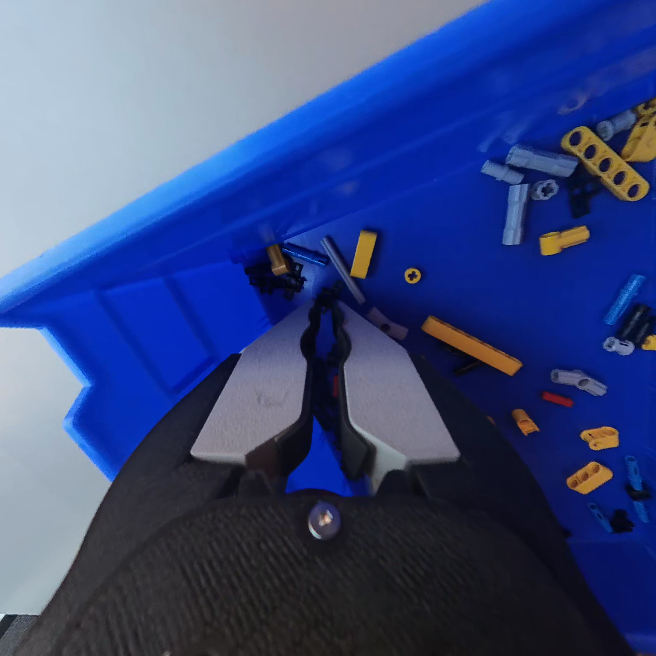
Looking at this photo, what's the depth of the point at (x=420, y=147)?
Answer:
6.4 centimetres
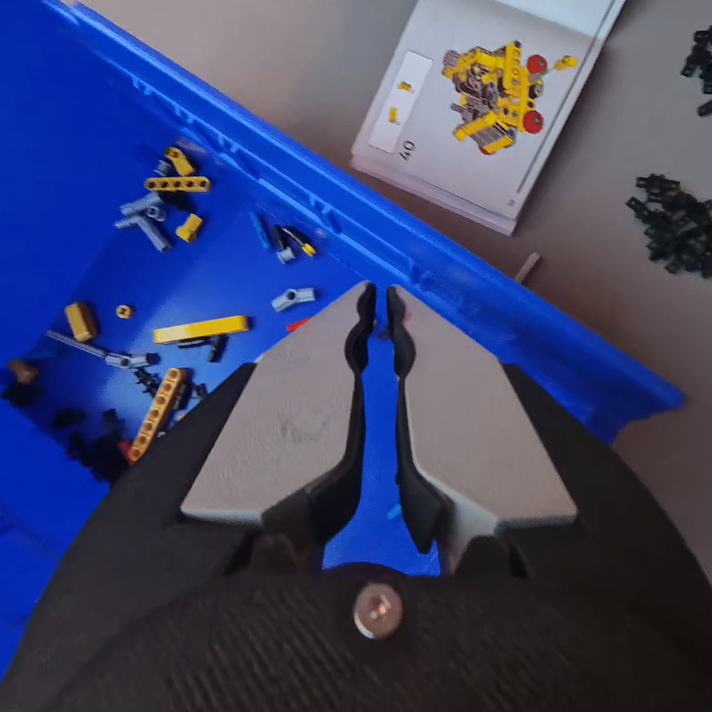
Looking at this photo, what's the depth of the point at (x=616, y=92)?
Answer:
20.7 centimetres
